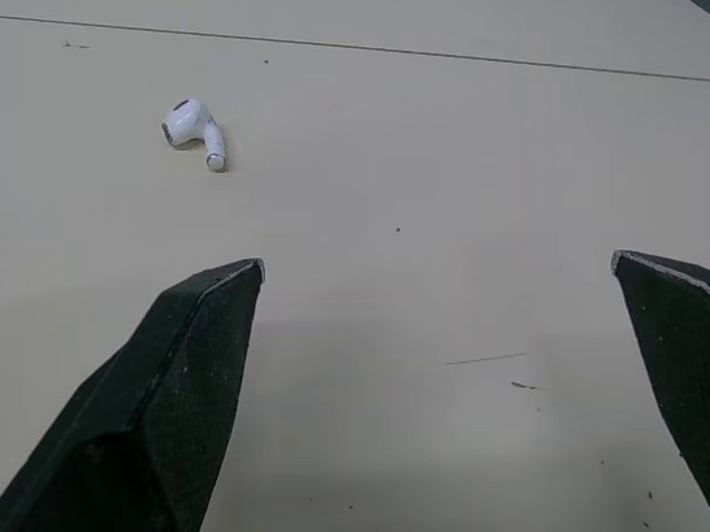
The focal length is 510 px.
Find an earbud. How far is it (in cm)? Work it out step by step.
Pixel: (189, 122)
Edge pixels: (170, 113), (224, 146)
Span in the image = sqrt((224 - 170)**2 + (146 - 113)**2) = 63 px
True span ~ 2.2 cm
Depth = focal length * true span / span in the image = 510 * 2.2 / 63 = 17.8 cm
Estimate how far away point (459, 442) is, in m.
0.116
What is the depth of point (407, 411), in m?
0.119
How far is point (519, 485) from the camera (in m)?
0.109
